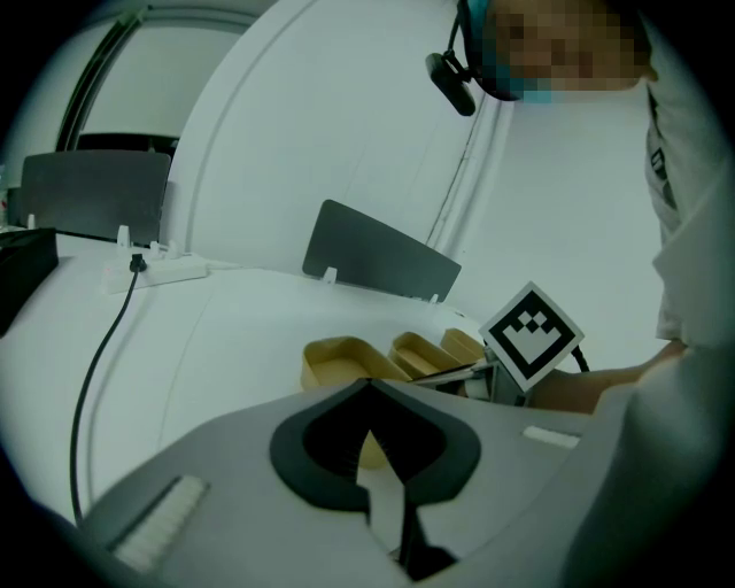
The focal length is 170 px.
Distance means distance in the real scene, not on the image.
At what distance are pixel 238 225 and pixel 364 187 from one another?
0.46 meters

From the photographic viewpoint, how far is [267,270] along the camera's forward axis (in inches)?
18.60

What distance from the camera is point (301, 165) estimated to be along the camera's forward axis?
0.46 metres

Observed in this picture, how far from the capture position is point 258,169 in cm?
40.1

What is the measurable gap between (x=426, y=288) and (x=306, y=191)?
0.67m

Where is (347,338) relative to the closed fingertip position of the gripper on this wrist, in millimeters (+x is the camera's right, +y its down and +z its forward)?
(-39, 15, 150)

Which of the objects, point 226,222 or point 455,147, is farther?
point 455,147

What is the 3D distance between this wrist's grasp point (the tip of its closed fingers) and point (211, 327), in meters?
0.26

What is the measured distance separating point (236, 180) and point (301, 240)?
0.28 meters

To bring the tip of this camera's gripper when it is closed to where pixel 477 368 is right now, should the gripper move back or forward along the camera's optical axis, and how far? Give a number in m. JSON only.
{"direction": "forward", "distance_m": 0.029}

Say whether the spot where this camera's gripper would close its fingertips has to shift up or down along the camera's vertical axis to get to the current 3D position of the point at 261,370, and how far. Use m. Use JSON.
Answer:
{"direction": "down", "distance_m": 0.044}

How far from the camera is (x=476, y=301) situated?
951mm

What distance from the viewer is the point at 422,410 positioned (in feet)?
0.21

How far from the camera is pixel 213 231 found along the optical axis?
0.41 meters

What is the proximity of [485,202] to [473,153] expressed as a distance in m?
0.31

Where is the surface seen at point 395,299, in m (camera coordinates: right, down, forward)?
(0.116, 0.023, 0.714)

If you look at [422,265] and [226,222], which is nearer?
[226,222]

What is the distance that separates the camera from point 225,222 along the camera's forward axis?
41.9 centimetres

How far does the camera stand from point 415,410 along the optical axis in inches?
2.51

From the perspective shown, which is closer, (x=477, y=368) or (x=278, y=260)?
(x=477, y=368)

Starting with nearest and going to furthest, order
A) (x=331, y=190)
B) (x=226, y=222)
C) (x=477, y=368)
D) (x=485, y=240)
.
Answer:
(x=477, y=368), (x=226, y=222), (x=331, y=190), (x=485, y=240)

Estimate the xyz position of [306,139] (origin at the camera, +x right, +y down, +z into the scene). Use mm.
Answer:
(-194, -485, 422)

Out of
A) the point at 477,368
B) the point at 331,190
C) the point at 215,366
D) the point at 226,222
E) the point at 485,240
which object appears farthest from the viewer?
the point at 485,240

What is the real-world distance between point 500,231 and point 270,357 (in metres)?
1.21

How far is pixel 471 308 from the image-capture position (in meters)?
0.97

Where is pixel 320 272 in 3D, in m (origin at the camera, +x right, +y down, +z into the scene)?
(-0.150, -0.067, 0.544)

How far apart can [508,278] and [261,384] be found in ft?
3.74
